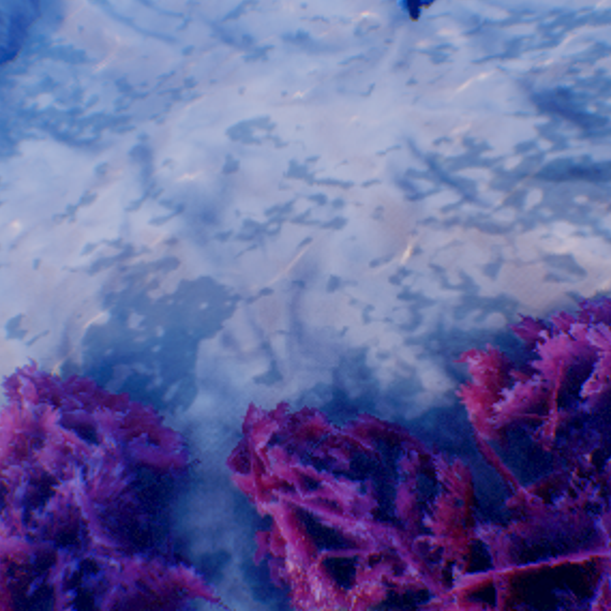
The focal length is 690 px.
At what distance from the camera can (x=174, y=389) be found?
164 inches

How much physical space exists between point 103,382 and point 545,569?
288cm

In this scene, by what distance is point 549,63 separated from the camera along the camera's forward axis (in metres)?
5.16

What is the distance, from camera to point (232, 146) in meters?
5.65

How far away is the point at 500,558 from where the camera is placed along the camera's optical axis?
2.56m

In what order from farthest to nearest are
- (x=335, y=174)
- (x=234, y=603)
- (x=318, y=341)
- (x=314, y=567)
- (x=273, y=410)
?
1. (x=335, y=174)
2. (x=318, y=341)
3. (x=273, y=410)
4. (x=234, y=603)
5. (x=314, y=567)

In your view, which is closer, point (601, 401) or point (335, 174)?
point (601, 401)

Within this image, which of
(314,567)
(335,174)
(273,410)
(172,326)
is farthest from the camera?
(335,174)

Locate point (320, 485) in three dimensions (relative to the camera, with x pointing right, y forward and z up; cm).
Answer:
(7, 324, -86)

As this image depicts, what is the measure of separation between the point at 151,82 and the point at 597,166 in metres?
4.32

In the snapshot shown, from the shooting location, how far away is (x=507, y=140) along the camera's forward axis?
473 centimetres

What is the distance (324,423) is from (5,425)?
1.72 m

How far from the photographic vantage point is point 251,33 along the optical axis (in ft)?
22.4

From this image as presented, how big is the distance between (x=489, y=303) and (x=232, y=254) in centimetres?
184

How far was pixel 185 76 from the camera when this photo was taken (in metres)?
6.65

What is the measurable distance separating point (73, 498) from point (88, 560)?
313 millimetres

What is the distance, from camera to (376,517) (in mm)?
3025

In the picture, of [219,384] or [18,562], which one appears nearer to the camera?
[18,562]

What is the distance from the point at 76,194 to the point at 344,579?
13.6ft

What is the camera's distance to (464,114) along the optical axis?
16.6 feet

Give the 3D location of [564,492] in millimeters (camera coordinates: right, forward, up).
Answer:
(1016, 2646, -734)

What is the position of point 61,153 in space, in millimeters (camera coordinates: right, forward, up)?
(-2243, 6392, 1387)

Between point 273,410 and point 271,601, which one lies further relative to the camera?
point 273,410
